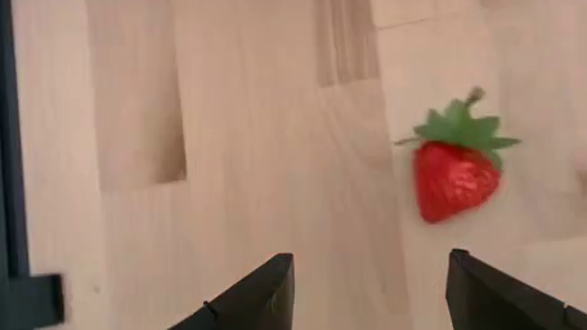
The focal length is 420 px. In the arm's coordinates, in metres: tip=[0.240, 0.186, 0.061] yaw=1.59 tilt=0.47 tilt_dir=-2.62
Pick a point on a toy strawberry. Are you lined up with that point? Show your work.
Toy strawberry: pixel (456, 177)
Where the gripper would land: (391, 250)
Error right in the picture ≈ 0.025 m
Error up in the picture ≈ 0.028 m
Picture right, in the arm's axes = (cos(yaw), sin(yaw)) = (cos(1.59), sin(1.59)) = (-0.019, 1.000)
Picture up, in the arm's axes = (-sin(yaw), cos(yaw)) = (-1.000, -0.019)
Move = error right * picture right + error up * picture up = 0.025 * (-0.019, 1.000) + 0.028 * (-1.000, -0.019) = (-0.028, 0.024) m
Target = tip + move = (0.240, 0.186) + (-0.028, 0.024) = (0.212, 0.210) m
Distance to move = sqrt((-0.028)^2 + 0.024^2) = 0.037 m
Lined up (within 0.02 m)? 0.037 >= 0.02, so no
